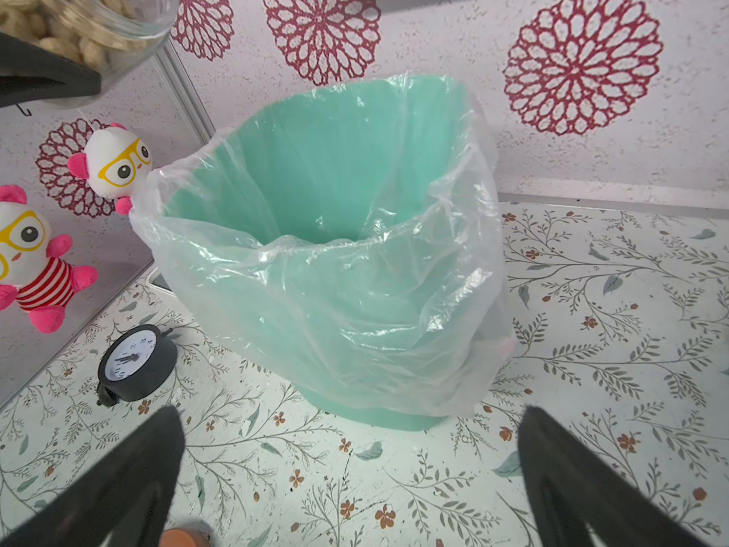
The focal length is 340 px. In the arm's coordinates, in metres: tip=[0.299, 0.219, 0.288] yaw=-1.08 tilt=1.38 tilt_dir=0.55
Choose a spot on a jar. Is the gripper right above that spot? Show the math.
Jar: pixel (97, 13)
Where the gripper would land: below the image
Offset right in the image ≈ -0.106 m
Offset up in the image ≈ 0.156 m
Image right, in the arm's axes = (cos(yaw), sin(yaw)) = (cos(-1.08), sin(-1.08)) = (0.471, -0.882)
Image up, in the arm's axes = (-sin(yaw), cos(yaw)) = (0.882, 0.471)
Move = offset right · image right + offset up · image up = -0.106 · (0.471, -0.882) + 0.156 · (0.882, 0.471) = (0.088, 0.167) m
Goal = tip + move = (0.299, 0.219) + (0.088, 0.167) = (0.387, 0.386) m
Distance to move = √(0.088² + 0.167²) = 0.189 m
Lined up (within 0.02 m)? 0.189 ≥ 0.02, so no
